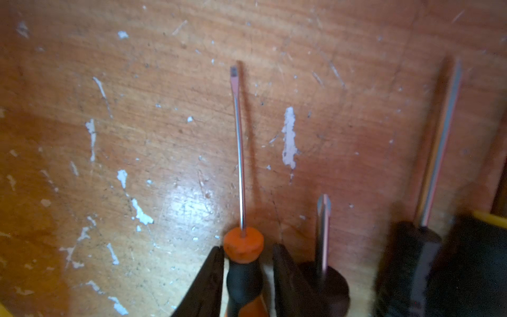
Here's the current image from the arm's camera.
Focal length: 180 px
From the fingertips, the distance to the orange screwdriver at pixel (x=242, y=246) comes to 16 millimetres.
